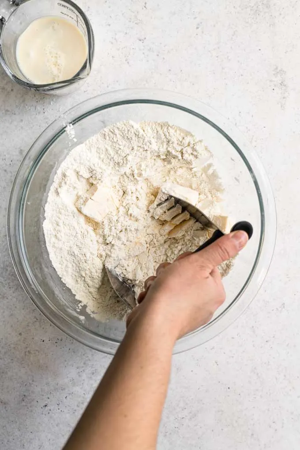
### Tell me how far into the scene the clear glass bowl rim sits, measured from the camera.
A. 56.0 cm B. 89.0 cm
A. 56.0 cm

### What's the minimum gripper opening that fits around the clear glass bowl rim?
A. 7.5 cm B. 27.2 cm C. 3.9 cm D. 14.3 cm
B. 27.2 cm

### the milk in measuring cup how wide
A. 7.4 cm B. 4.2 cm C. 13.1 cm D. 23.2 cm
A. 7.4 cm

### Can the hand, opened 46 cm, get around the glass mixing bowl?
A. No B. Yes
B. Yes

